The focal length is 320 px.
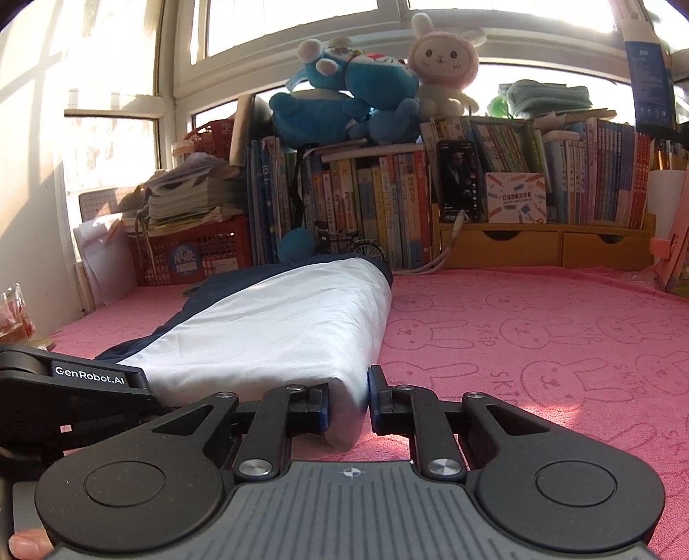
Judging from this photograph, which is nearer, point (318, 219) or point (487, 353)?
point (487, 353)

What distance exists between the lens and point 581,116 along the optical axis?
44.9 centimetres

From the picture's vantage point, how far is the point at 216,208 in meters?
0.524

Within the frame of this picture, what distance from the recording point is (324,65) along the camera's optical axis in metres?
0.484

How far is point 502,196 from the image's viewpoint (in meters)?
0.515

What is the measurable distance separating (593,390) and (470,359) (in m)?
0.122

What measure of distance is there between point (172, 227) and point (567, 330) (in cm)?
66.2

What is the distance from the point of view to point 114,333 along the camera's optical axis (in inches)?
16.59

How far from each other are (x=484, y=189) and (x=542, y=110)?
0.744ft

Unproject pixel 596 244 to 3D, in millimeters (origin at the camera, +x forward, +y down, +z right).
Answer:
(474, -100, 454)

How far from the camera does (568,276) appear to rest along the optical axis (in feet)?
1.555

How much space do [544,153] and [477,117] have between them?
148 millimetres

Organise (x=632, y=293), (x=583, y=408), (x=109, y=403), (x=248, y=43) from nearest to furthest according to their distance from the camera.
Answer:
(x=109, y=403) < (x=583, y=408) < (x=632, y=293) < (x=248, y=43)

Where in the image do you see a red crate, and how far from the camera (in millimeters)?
[190, 254], 652 millimeters

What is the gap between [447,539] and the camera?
3.8cm

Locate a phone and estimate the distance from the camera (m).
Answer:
[459,181], 0.555 m

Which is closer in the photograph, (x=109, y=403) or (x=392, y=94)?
(x=109, y=403)

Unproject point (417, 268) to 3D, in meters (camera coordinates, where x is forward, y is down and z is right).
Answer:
(0.575, -0.053, 0.117)

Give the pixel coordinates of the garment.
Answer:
(276, 328)

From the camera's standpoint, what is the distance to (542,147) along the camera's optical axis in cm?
49.9
